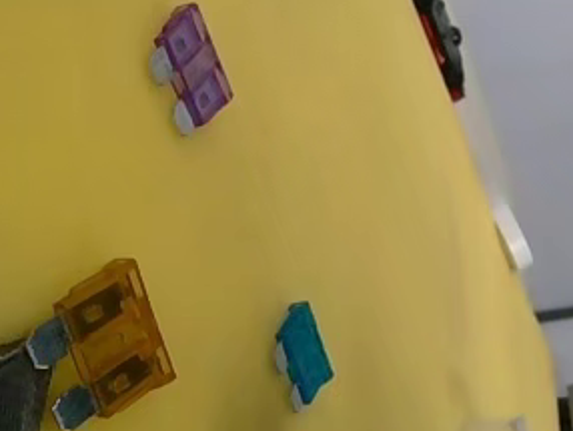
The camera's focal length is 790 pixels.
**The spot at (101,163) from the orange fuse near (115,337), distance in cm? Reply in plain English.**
roughly 2.9 cm

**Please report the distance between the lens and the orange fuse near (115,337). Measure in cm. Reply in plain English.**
I'd say 10.0 cm.

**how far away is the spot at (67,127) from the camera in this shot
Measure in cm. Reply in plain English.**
It's roughly 11.0 cm from the lens.

